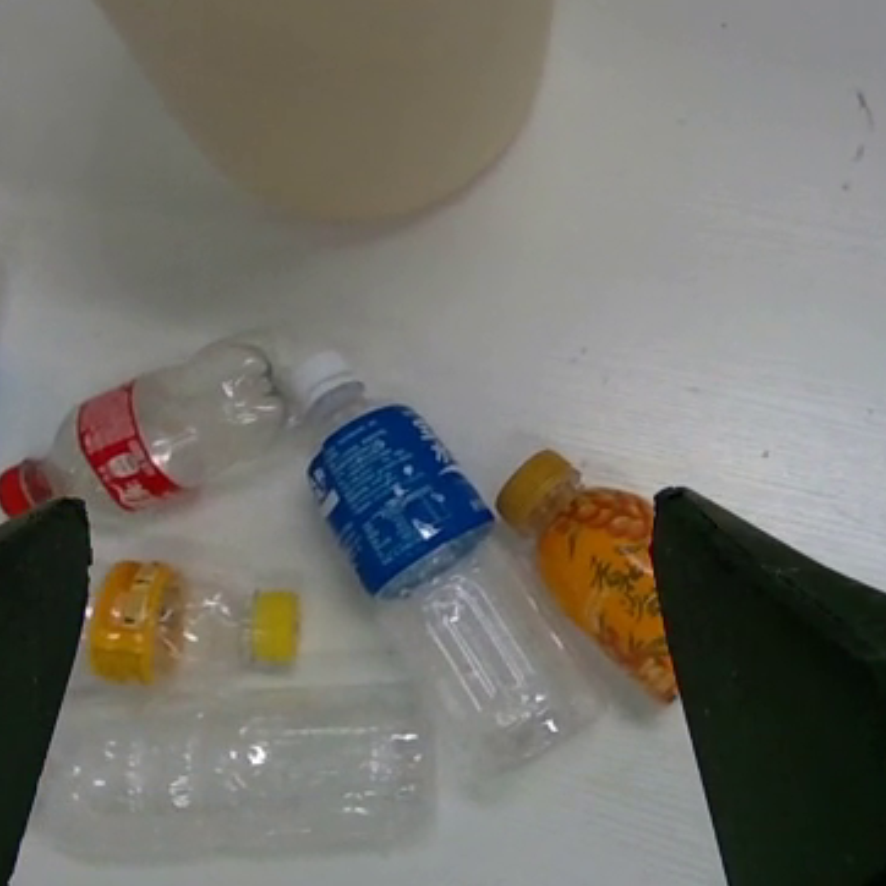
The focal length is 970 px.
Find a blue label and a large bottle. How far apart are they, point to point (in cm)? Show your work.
Blue label: at (395, 498), depth ≈ 42.1 cm
Large bottle: at (461, 620), depth ≈ 45.1 cm
Gap in the image plane ≈ 6.8 cm
Depth gap = 45.1 - 42.1 = 3.0 cm
Total distance = √(gap in the image plane² + depth gap²) = √(6.8² + 3.0²) = 7.4 cm
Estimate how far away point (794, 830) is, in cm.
9.5
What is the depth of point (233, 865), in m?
0.439
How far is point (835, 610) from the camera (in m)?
0.094
